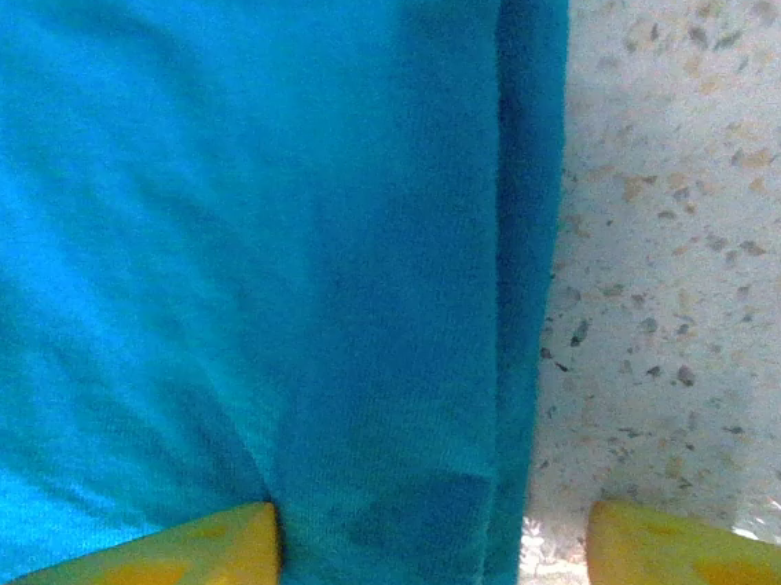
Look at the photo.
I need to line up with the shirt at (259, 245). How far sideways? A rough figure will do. Left by 3 centimetres.
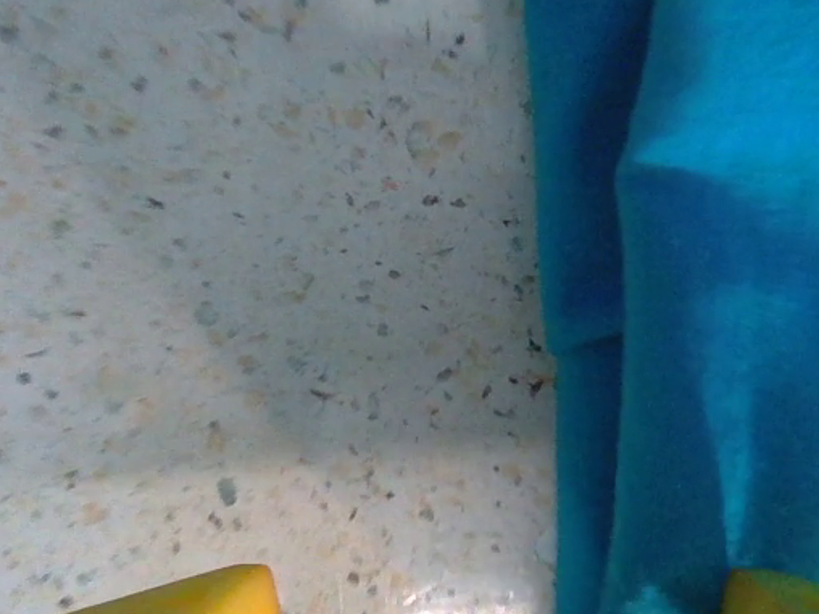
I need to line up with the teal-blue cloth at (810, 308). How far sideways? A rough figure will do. Right by 5 centimetres.
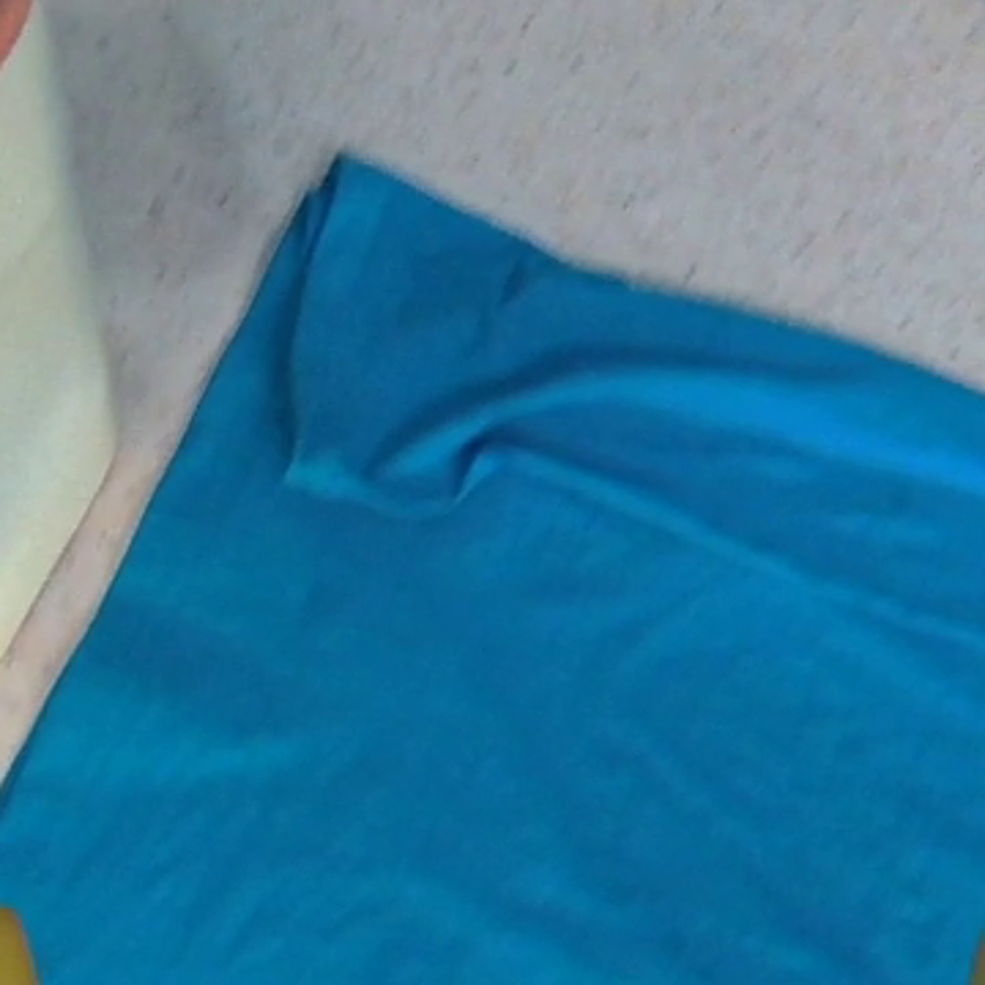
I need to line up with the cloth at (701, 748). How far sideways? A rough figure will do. Right by 7 centimetres.
